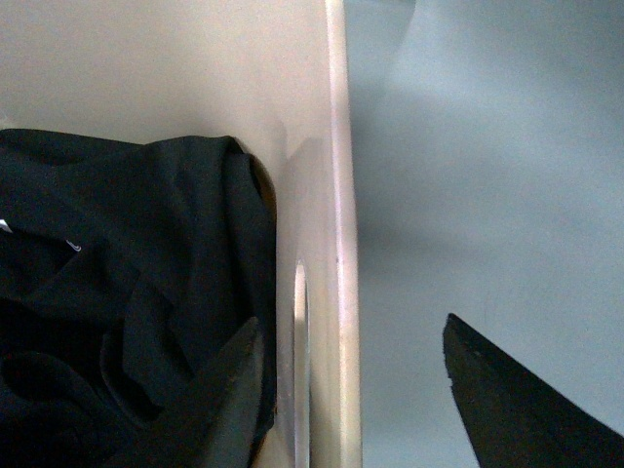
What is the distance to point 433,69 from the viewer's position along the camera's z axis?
26.3 cm

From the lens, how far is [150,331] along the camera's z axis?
0.595 feet

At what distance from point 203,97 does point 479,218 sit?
0.188m

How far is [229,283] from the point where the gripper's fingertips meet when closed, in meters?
0.099

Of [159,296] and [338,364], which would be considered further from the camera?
[159,296]

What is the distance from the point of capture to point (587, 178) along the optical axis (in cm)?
26.8

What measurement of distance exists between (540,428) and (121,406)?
0.183m

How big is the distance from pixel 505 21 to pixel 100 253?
0.302 metres

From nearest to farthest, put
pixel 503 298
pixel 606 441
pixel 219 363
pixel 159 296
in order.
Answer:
pixel 606 441 → pixel 219 363 → pixel 159 296 → pixel 503 298

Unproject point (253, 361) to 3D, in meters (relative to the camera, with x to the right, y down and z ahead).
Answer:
(-0.013, 0.028, 0.088)

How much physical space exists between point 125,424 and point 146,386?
2.4cm

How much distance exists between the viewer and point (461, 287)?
25.4 centimetres

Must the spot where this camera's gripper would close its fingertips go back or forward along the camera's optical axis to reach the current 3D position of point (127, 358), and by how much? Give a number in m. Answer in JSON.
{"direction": "forward", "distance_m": 0.086}

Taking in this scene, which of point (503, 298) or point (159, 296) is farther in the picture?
point (503, 298)

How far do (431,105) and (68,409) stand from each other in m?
0.276

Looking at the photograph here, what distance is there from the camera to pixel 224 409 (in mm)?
71

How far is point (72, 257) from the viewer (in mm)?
208

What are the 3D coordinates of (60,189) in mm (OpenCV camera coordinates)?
(-122, -24, 187)

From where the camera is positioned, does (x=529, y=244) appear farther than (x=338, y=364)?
Yes

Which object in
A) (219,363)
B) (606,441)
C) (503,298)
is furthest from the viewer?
(503,298)

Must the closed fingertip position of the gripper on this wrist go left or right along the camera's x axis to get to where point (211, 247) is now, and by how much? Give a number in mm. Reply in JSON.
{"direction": "left", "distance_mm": 56}

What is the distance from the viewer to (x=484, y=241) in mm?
258

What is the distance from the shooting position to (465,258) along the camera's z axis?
0.840 ft

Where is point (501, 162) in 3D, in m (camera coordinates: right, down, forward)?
(0.129, -0.052, 0.263)

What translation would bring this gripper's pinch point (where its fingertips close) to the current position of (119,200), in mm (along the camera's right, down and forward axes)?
(-102, -41, 89)

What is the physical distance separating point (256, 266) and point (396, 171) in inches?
4.69

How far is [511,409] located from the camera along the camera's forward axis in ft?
0.236
